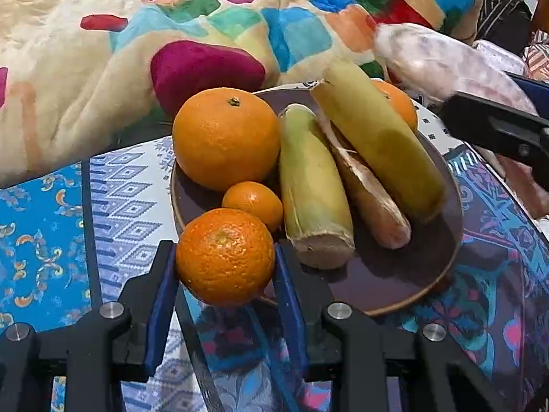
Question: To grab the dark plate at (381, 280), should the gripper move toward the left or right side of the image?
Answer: right

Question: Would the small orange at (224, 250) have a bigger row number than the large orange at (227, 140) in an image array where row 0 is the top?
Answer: yes

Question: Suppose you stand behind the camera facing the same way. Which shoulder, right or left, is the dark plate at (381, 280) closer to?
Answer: right

